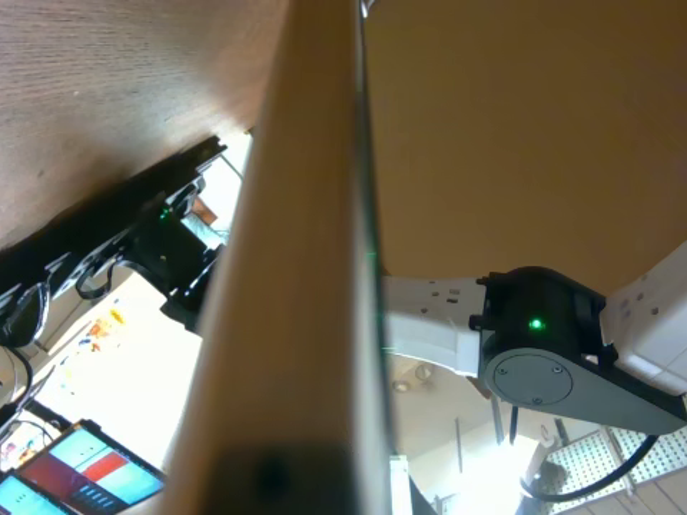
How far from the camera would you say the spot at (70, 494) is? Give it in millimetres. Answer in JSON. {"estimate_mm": 1581}
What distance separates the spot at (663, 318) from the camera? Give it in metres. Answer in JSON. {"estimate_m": 0.278}
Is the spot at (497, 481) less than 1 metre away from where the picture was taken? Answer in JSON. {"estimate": false}
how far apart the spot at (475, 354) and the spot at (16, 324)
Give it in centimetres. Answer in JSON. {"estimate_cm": 31.9}
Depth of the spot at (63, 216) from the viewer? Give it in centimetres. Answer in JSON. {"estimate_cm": 30.1}
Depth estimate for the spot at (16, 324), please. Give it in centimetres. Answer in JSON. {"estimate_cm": 31.1}
